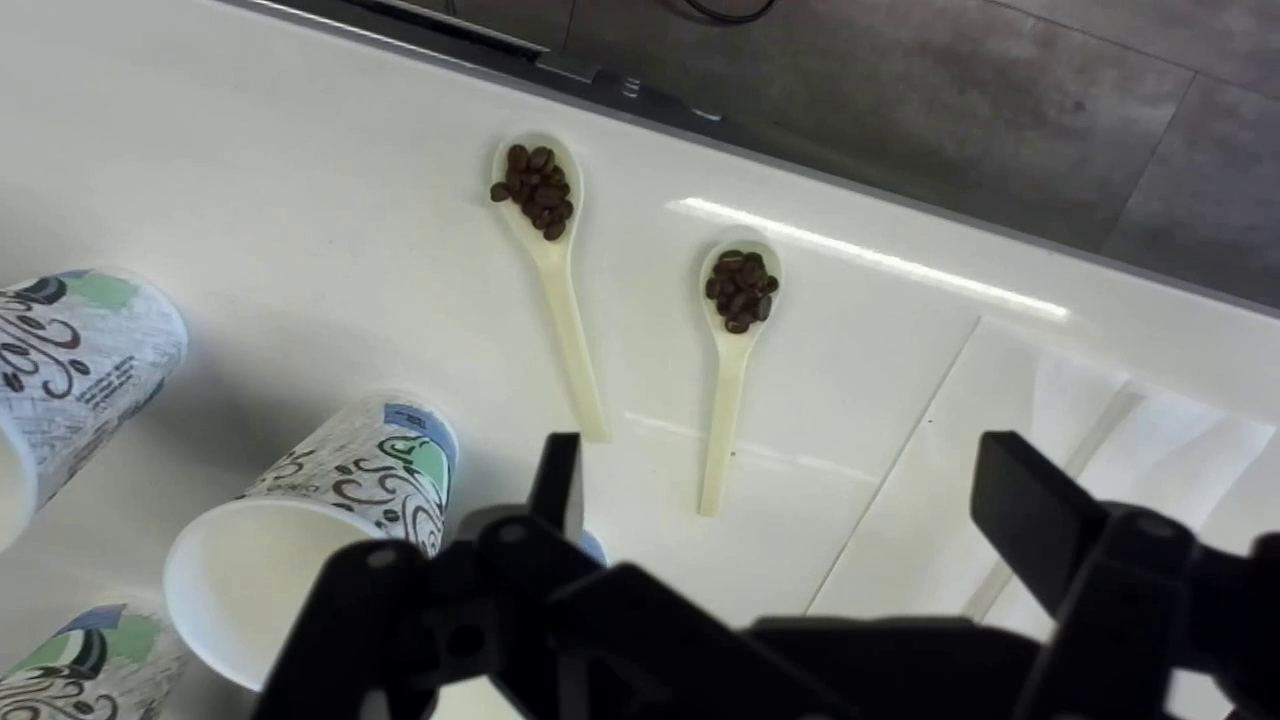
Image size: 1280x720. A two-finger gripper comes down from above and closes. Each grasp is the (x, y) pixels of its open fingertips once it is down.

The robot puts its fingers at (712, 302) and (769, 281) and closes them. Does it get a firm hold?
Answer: No

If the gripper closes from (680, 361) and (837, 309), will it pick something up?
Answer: No

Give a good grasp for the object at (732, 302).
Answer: [[683, 314], [798, 268]]

